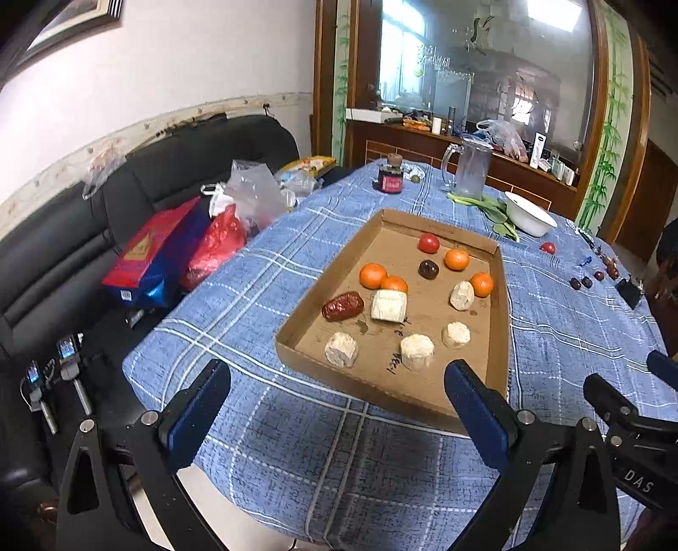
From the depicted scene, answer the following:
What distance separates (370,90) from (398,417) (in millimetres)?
1575

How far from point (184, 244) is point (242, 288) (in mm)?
490

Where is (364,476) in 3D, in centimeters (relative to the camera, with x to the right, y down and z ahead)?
(1.9, 14.1, 15.4)

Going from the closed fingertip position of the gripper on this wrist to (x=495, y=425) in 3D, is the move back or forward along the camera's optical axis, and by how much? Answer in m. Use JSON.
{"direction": "back", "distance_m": 0.070}

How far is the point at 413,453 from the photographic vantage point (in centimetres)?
17.1

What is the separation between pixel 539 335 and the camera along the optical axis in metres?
0.262

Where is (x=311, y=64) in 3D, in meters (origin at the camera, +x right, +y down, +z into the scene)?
(-0.186, -1.557, 1.342)

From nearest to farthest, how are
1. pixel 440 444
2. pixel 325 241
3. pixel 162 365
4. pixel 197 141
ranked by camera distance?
pixel 440 444
pixel 162 365
pixel 325 241
pixel 197 141

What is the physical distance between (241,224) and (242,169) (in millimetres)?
249

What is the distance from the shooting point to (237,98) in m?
1.094

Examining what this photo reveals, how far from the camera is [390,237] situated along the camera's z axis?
0.411 m

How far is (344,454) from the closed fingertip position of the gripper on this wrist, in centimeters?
10.1

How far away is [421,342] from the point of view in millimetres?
230

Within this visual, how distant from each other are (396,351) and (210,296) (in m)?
0.216

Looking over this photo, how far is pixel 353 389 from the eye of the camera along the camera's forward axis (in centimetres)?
20.3

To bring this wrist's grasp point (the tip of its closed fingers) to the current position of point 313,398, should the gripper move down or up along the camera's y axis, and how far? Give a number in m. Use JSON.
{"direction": "down", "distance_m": 0.063}

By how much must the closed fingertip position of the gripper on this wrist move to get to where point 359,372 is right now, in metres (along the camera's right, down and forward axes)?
(0.021, 0.046, 0.101)

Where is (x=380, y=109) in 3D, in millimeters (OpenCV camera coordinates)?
(229, -950, 1161)

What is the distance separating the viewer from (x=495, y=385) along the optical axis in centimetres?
19.8

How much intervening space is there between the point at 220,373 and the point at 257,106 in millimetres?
1589

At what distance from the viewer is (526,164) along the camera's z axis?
2.682 feet

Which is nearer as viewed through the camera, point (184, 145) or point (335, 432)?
point (335, 432)

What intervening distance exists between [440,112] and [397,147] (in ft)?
1.217

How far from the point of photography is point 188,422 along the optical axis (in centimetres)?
6.5

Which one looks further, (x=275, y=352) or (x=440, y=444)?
(x=275, y=352)

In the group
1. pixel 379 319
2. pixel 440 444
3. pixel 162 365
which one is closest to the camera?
pixel 440 444

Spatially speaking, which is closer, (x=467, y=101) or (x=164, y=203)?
(x=164, y=203)
